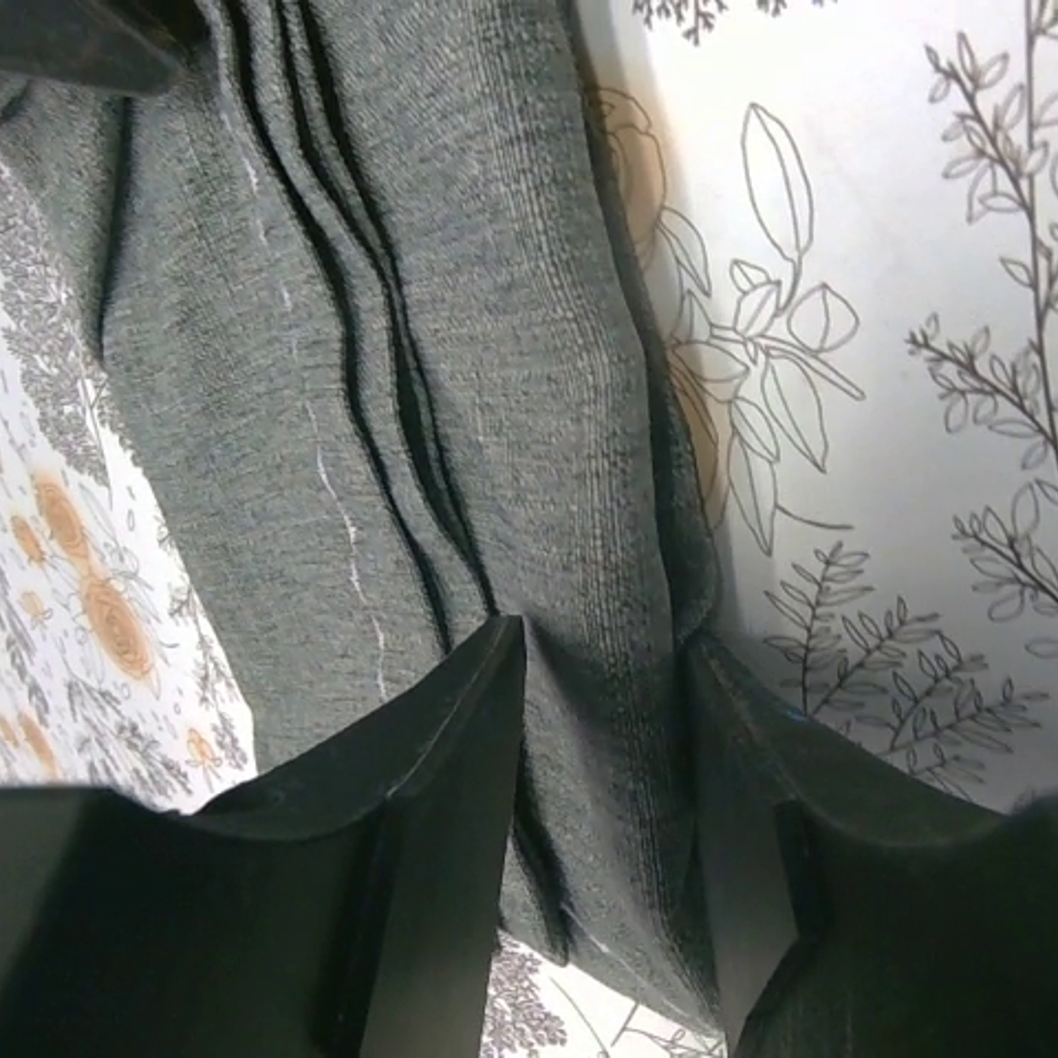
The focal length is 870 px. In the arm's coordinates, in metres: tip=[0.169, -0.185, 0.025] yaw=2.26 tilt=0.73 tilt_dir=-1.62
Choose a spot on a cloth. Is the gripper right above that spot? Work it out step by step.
Cloth: at (364, 320)
Spot straight below the gripper: (600, 641)
Offset right in the picture ~ -0.050 m
Offset up in the picture ~ 0.049 m
Picture right, in the arm's axes = (cos(yaw), sin(yaw)) = (cos(2.26), sin(2.26)) = (-0.636, 0.772)
Picture up, in the arm's axes = (-sin(yaw), cos(yaw)) = (-0.772, -0.636)
Move = offset right * picture right + offset up * picture up = -0.050 * (-0.636, 0.772) + 0.049 * (-0.772, -0.636) = (-0.006, -0.070) m
New position = tip + move = (0.169, -0.185) + (-0.006, -0.070) = (0.163, -0.255) m
Length of the move = sqrt((-0.006)**2 + (-0.070)**2) = 0.070 m
Lined up (within 0.02 m)? 0.070 >= 0.02, so no
